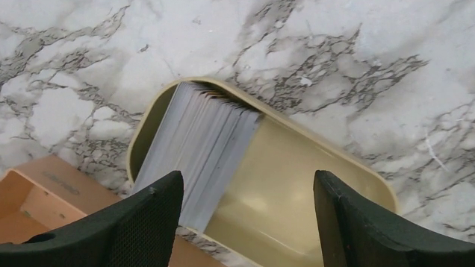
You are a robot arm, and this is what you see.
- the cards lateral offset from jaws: left 30 mm
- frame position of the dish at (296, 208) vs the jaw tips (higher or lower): lower
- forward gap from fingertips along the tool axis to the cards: 40 mm
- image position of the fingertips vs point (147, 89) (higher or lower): lower
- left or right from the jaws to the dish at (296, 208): right
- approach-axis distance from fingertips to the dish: 43 mm
